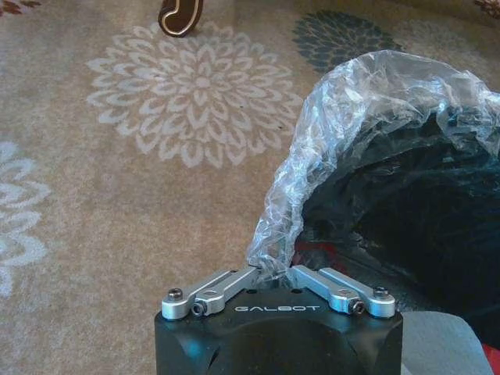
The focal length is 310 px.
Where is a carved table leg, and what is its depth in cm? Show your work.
Pixel: (180, 15)
Edges: (158, 18), (198, 18)
Size in pixels = 198 - 158 = 40 px
True size: about 9.0 cm
Distance = focal length * true size / size in pixels = 310 * 9.0 / 40 = 69.8 cm
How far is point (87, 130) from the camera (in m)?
0.548
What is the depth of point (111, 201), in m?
0.493
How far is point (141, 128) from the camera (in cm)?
57.7
